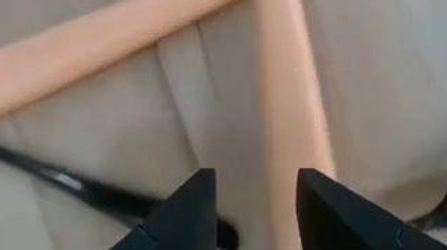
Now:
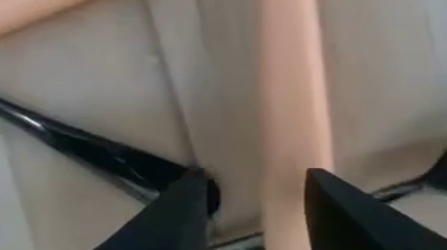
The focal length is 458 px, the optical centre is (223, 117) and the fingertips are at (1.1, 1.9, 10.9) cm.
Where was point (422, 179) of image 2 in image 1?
[434, 214]
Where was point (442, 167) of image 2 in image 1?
out of view
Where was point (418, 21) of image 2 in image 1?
[416, 62]
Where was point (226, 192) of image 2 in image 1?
[244, 238]
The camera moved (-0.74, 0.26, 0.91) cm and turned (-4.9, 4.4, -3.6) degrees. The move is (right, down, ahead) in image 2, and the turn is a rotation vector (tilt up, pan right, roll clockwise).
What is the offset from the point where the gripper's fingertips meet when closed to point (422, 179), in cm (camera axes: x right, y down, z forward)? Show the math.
In image 1: (434, 214)
Lens distortion: small
Without the rotation = (434, 214) rotated by (4.9, -4.4, 3.6) degrees = (385, 183)
Disparity in x = 385 - 422 = -37 px
Pixels from centre = 385 - 223 = 162 px
Depth = (focal length * move right - pixels from centre * move ahead) / disparity = (458 * (-0.74) - 162 * 0.91) / (-37) = (-338.92 - 147.42) / (-37) = -486.34 / (-37) = 13.1 cm
Right of the camera = (x - centre x) * depth / focal length = (422 - 223) * 13.1 / 458 = 5.7 cm
Down from the camera = (y - centre y) * depth / focal length = (179 - 117) * 13.1 / 458 = 1.8 cm
Offset = (right, down, depth) - fingertips = (5.7, 1.8, 13.1) - (1.1, 1.9, 10.9) = (4.6, -0.1, 2.2) cm
Is that point where the fingertips would close? no
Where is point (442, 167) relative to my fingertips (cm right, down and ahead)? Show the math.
In image 1: out of view, so can't triangulate
Depth ~ 12.9 cm
Right of the camera = (x - centre x) * depth / focal length = (442 - 223) * 12.9 / 458 = 6.2 cm
Down from the camera = (y - centre y) * depth / focal length = (167 - 117) * 12.9 / 458 = 1.4 cm
Offset = (right, down, depth) - fingertips = (6.2, 1.4, 12.9) - (1.1, 1.9, 10.9) = (5.1, -0.5, 2.0) cm
Is that point where the fingertips would close? no
